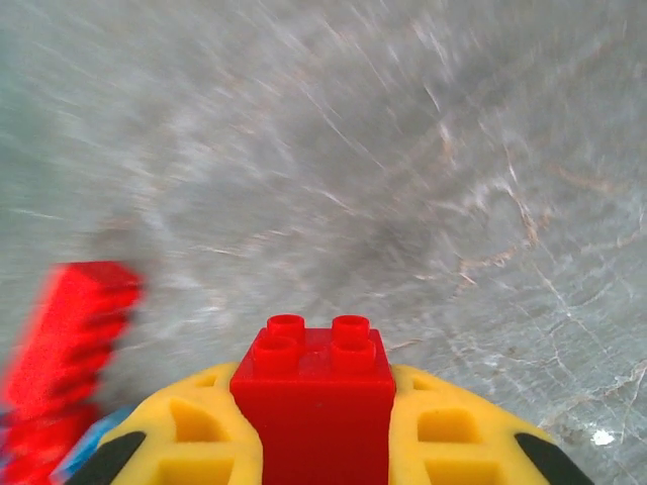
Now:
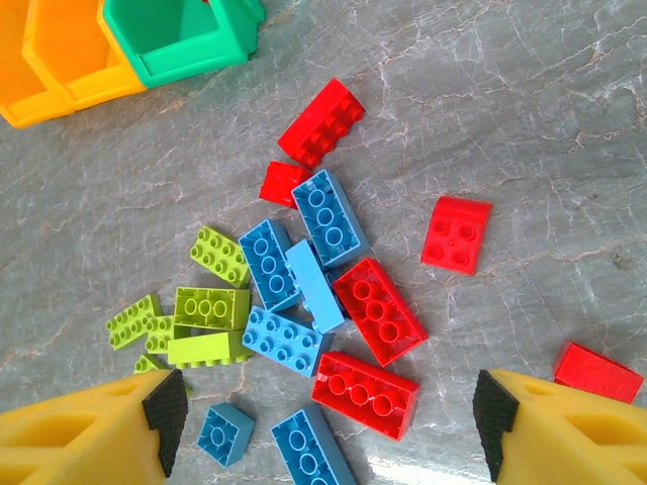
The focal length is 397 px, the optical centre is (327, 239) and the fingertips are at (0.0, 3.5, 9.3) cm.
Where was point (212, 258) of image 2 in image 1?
out of view
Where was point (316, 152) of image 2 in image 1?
[79, 379]
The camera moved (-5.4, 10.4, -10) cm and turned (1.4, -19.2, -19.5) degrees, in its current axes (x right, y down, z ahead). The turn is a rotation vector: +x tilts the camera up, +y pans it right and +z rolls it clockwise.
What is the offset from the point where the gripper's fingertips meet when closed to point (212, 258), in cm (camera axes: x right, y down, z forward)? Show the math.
In image 1: out of view, so can't triangulate
Depth by eye ≈ 33.6 cm
Right of the camera = (x − centre x) × depth ÷ focal length = (212 − 327) × 33.6 ÷ 397 = -9.7 cm
Down from the camera = (y − centre y) × depth ÷ focal length = (258 − 239) × 33.6 ÷ 397 = 1.6 cm
Offset = (right, down, depth) − fingertips = (-9.7, 1.6, 33.6) − (0.0, 3.5, 9.3) = (-9.7, -1.9, 24.3) cm
Would closing now pinch that exact spot? no
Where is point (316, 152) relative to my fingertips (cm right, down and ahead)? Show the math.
In image 1: (79, 379)
Lens distortion: small
Without the rotation = (79, 379) rotated by (-1.4, 19.2, 19.5) degrees = (206, 311)
Parallax in y = 311 − 152 = 159 px
Pixels from centre = 311 − 239 = 72 px
Depth = (focal length × move down − pixels from centre × move ahead) ÷ parallax = (397 × 10.4 − 72 × (-10)) ÷ 159 = (4128.8 − (-720)) ÷ 159 = 4848.8 ÷ 159 = 30.5 cm
Right of the camera = (x − centre x) × depth ÷ focal length = (316 − 327) × 30.5 ÷ 397 = -0.8 cm
Down from the camera = (y − centre y) × depth ÷ focal length = (152 − 239) × 30.5 ÷ 397 = -6.7 cm
Offset = (right, down, depth) − fingertips = (-0.8, -6.7, 30.5) − (0.0, 3.5, 9.3) = (-0.8, -10.2, 21.2) cm
Would closing now pinch that exact spot? no
